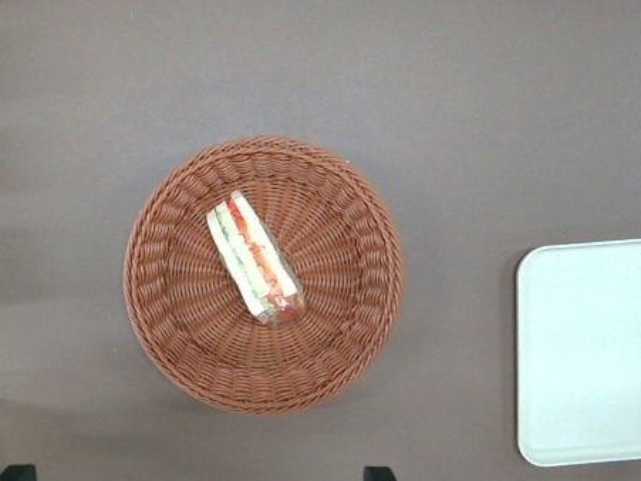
Query: If each were laid down on its own shelf, which would need the shorter shelf, the sandwich or the round reddish-brown basket at (171,305)?
1. the sandwich 2. the round reddish-brown basket
Result: 1
Query: If a gripper can open just wide enough to grasp the sandwich, can it open wide enough to grasp the round reddish-brown basket at (171,305)?
1. no 2. yes
Result: 1
Query: In a horizontally flipped, selfie-style version of this photo, is the cream tray at (604,355) on the right or left?
1. right 2. left
Result: 2
